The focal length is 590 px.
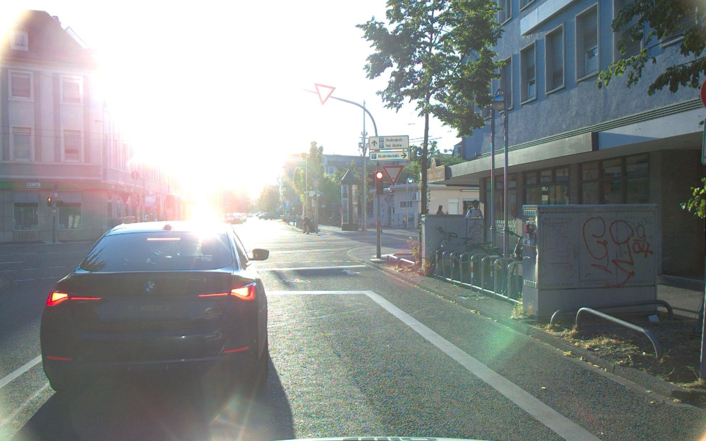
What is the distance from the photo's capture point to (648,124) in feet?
38.0

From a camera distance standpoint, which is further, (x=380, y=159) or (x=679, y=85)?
(x=380, y=159)

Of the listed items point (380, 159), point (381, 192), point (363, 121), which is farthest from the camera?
point (381, 192)

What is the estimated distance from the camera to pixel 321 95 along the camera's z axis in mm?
21521

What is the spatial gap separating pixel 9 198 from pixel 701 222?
3844 cm

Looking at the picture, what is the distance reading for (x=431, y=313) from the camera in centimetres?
959

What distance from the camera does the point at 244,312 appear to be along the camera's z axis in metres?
4.69

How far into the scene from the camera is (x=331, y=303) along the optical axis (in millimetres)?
10708

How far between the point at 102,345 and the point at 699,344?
573 cm

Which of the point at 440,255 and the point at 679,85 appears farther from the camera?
the point at 440,255

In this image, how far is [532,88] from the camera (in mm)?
20156

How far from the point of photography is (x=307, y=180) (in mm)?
60047

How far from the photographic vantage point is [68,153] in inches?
1816

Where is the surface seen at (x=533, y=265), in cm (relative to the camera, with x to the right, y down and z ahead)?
(268, 71, 907)

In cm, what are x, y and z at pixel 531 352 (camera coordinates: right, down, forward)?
(205, 153, 704)

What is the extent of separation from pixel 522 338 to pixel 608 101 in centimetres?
987

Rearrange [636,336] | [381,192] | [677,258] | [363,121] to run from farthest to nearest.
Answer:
[381,192], [363,121], [677,258], [636,336]

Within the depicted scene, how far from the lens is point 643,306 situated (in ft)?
29.9

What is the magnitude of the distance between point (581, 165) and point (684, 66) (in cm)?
984

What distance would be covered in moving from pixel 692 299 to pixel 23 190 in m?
38.9

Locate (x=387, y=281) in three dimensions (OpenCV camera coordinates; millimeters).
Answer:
(689, 1500, 14449)

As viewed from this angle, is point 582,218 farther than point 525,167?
No

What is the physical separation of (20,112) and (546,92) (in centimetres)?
3373
